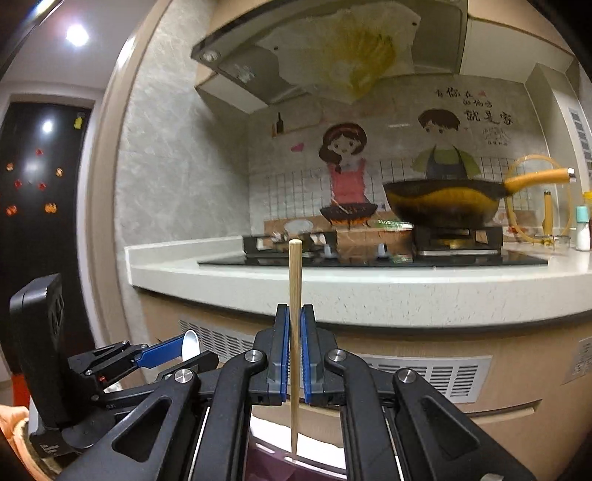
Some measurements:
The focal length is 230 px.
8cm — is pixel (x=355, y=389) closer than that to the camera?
yes
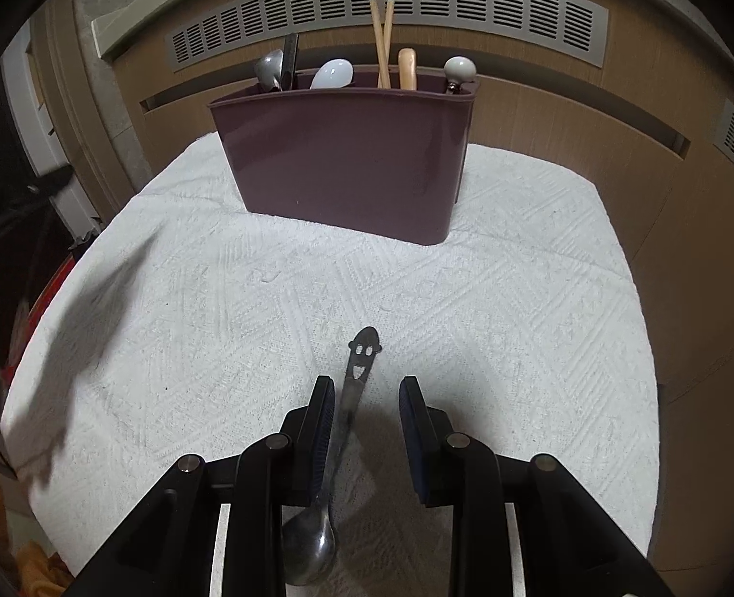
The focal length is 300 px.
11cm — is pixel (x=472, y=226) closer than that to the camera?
no
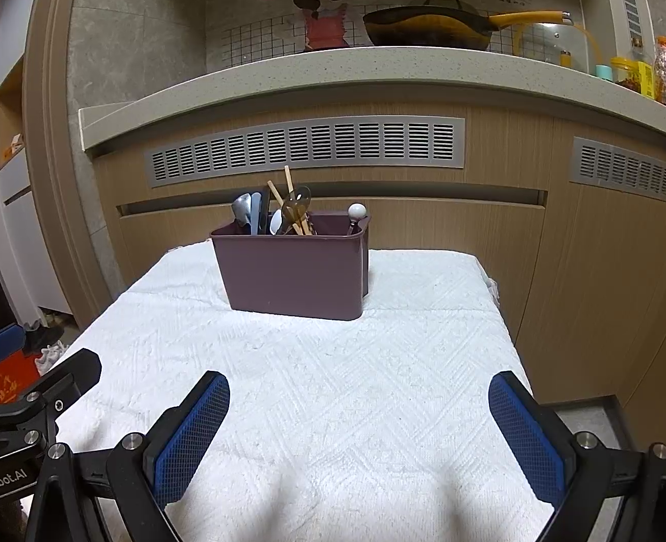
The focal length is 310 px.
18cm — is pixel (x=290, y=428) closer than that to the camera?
no
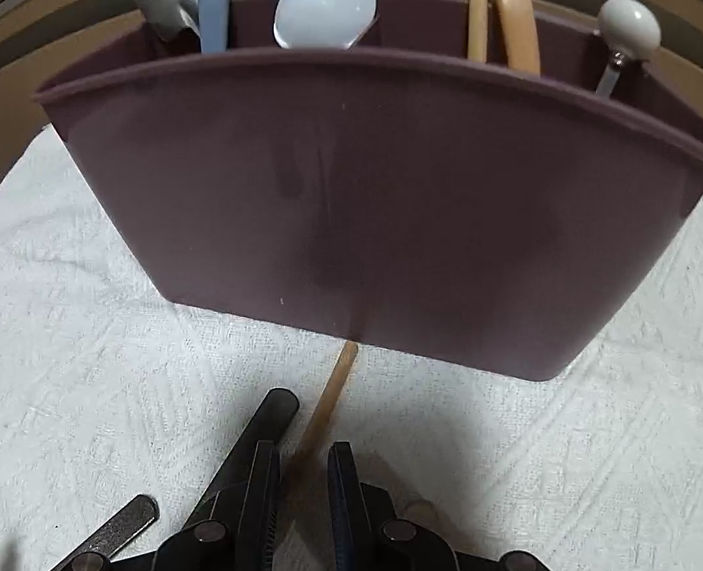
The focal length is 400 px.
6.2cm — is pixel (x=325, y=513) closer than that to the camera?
no
